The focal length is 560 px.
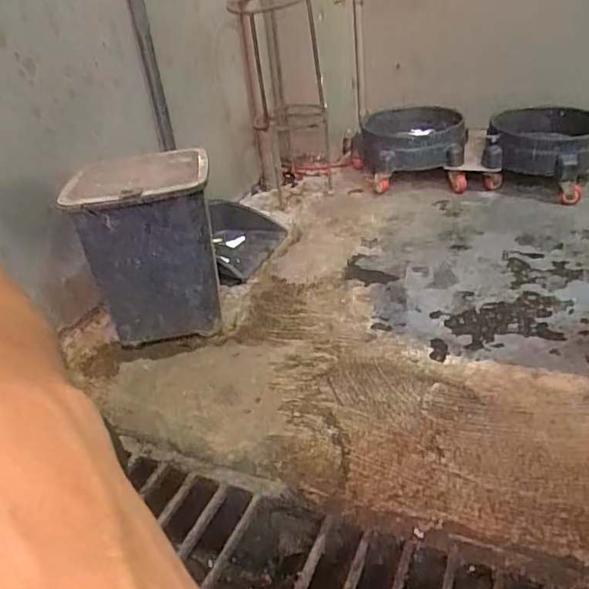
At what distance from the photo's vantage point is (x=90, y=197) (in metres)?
0.862

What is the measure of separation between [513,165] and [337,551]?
3.442ft

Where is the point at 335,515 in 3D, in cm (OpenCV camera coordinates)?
(5.2, 27.8, 71.1)

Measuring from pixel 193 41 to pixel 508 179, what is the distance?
868mm

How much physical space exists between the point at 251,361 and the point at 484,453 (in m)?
0.400

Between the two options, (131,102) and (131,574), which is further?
(131,102)

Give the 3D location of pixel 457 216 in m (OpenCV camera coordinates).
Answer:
(0.404, -0.194, 1.361)

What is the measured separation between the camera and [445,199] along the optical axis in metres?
1.449

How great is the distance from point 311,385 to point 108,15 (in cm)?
80.1

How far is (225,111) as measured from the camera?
1462mm

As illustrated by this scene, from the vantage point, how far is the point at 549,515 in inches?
26.45

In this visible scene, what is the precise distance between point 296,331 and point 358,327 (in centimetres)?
11.4

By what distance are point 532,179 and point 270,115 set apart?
710 mm

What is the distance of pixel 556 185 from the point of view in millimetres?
1339

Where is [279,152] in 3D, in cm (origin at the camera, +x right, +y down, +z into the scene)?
(-4.5, -41.6, 160.2)

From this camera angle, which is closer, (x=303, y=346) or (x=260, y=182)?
(x=303, y=346)

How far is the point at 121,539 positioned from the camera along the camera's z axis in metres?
0.148

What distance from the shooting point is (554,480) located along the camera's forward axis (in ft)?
2.334

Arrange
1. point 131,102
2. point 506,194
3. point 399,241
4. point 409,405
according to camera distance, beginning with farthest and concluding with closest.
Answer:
point 506,194, point 399,241, point 131,102, point 409,405

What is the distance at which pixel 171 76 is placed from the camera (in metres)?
1.369

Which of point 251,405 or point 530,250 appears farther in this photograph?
point 530,250

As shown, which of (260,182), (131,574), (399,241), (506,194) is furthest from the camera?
(260,182)

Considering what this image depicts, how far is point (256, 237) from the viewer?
134.8 centimetres
